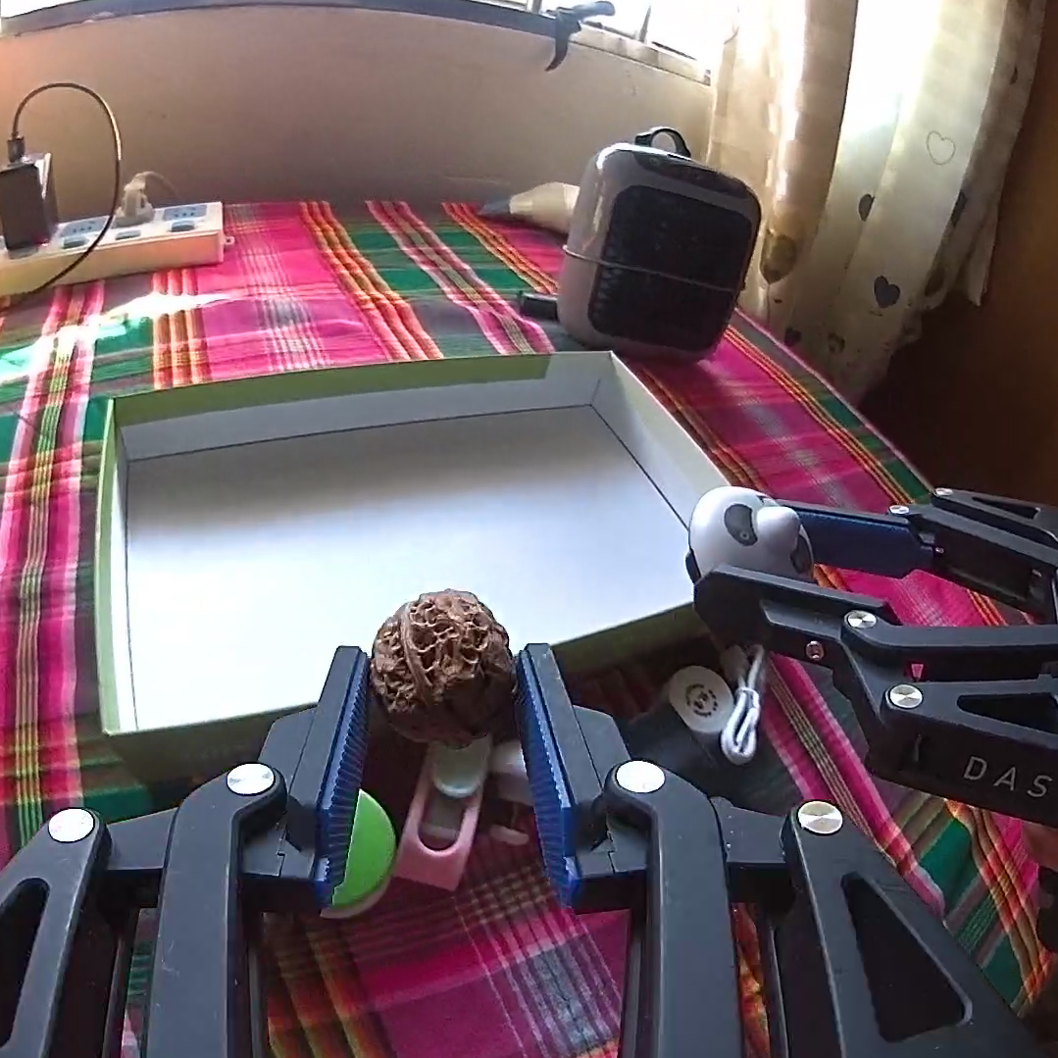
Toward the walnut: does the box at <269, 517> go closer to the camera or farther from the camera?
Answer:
closer
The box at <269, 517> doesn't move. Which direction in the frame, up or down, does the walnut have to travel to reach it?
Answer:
up
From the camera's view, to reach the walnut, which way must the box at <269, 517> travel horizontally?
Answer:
right
